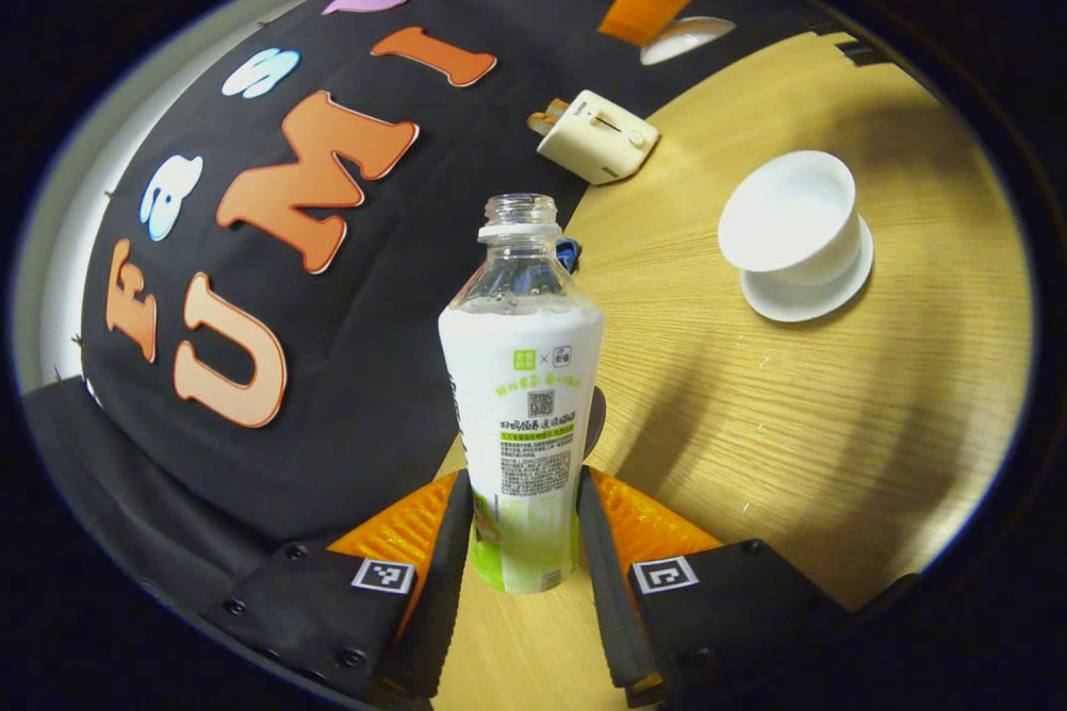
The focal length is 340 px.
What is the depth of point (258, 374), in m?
0.494
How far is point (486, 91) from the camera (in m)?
0.517
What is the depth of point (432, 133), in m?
0.505
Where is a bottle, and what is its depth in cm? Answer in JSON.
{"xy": [523, 326], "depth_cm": 8.7}
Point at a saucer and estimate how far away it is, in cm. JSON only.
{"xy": [788, 302], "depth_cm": 10.9}
